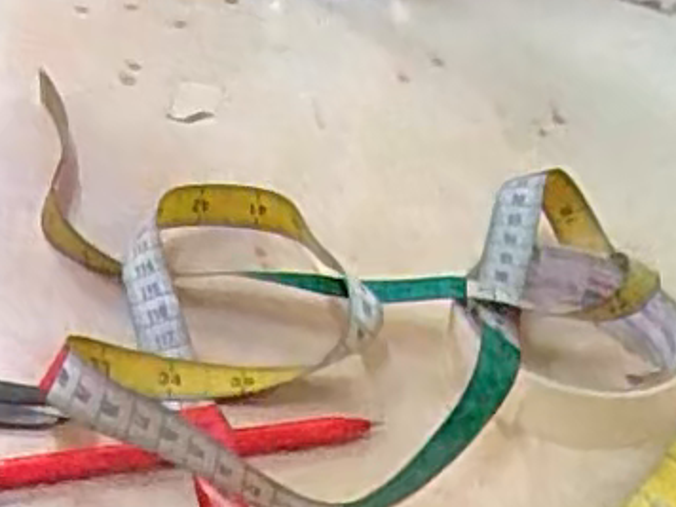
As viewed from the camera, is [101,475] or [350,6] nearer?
[101,475]

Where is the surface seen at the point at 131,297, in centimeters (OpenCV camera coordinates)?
(-7.7, 1.6, 39.6)

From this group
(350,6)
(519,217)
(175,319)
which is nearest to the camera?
(175,319)

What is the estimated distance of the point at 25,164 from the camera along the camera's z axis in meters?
0.49

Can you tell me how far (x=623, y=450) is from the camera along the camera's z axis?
1.240ft

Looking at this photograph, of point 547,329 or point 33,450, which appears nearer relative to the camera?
point 33,450

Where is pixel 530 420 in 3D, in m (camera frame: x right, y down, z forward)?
(0.065, 0.057, 0.382)

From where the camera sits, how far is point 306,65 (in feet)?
1.94

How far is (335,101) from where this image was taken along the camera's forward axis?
56.6 cm

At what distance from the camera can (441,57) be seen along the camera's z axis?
2.066 feet

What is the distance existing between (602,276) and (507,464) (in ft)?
0.33

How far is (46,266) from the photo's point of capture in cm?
43.0

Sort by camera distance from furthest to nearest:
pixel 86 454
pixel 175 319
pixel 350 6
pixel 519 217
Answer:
pixel 350 6, pixel 519 217, pixel 175 319, pixel 86 454

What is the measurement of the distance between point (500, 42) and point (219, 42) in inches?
6.82

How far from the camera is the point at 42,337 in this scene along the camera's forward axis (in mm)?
389

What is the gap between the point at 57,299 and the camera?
414 millimetres

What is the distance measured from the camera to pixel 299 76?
578 millimetres

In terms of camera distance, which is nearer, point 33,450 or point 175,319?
point 33,450

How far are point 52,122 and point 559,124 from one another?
25.5 centimetres

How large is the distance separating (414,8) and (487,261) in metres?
0.30

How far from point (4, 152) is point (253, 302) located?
6.27 inches

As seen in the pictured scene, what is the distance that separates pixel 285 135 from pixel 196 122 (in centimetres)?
4.5

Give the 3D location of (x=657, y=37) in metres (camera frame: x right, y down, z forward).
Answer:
(0.197, -0.135, 0.690)
